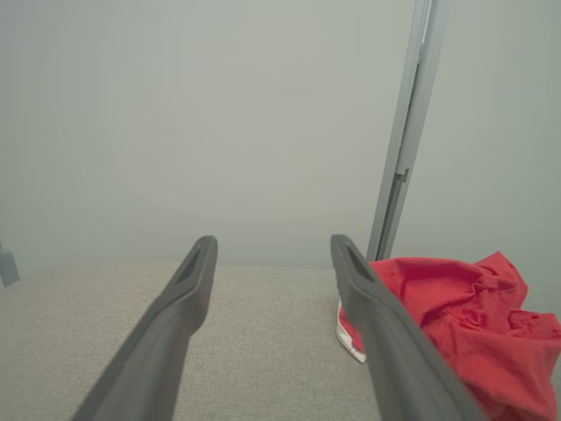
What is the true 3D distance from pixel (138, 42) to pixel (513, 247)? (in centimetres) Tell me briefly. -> approx 104.1cm
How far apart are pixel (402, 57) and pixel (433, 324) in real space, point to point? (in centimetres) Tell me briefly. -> Looks like 58.4cm.
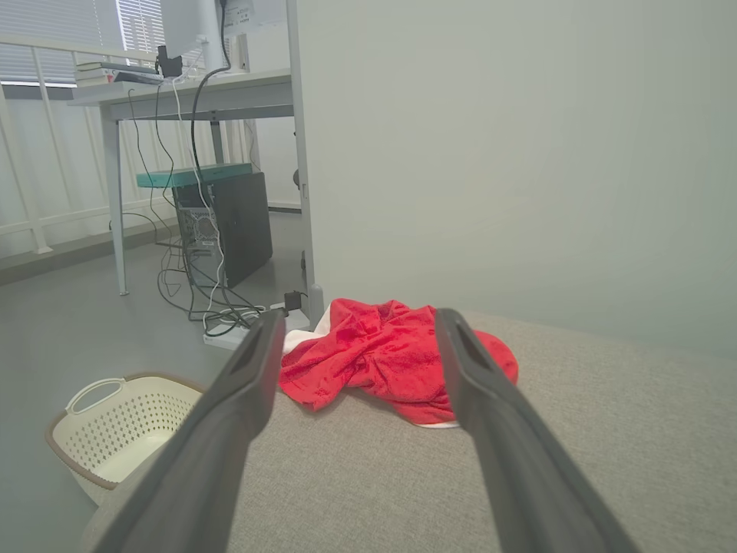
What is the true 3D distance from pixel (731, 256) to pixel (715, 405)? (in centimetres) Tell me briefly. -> approx 41.7cm
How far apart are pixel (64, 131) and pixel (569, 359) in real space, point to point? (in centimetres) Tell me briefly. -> Looks like 236.2cm.
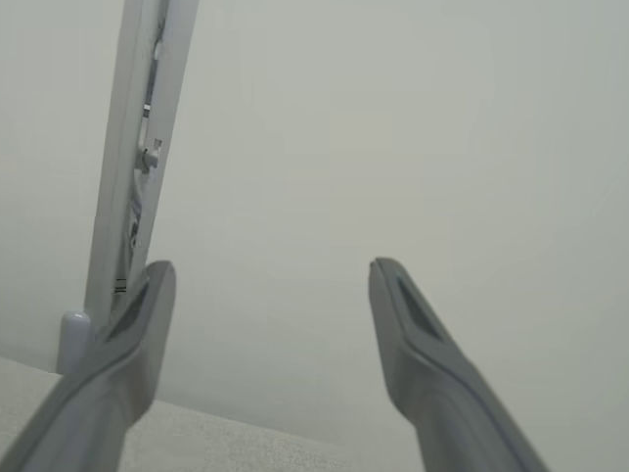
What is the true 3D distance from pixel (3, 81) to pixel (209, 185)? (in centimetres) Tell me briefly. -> approx 25.7cm
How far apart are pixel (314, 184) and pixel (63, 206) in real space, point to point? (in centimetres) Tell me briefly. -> Looks like 30.2cm.
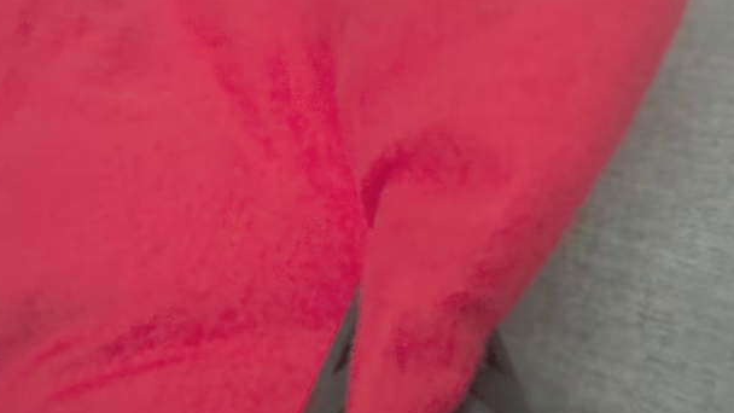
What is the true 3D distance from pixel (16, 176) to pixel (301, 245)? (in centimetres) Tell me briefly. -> approx 6.6cm
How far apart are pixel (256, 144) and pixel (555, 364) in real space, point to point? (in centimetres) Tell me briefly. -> Looks like 6.7cm.
